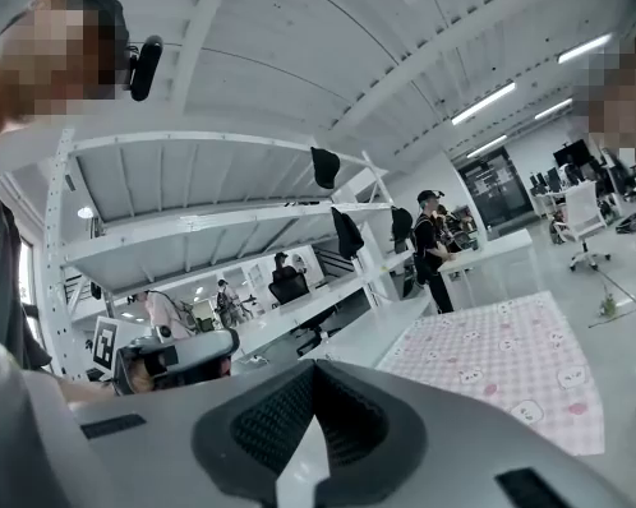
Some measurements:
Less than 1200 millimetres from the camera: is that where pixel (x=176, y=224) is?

Yes

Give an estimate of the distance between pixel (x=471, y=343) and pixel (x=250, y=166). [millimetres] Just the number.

1310

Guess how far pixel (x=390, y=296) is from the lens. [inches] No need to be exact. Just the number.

70

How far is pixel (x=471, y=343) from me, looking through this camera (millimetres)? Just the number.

544

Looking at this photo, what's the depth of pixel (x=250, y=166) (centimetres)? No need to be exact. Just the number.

100

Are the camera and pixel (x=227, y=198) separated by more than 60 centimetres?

Yes

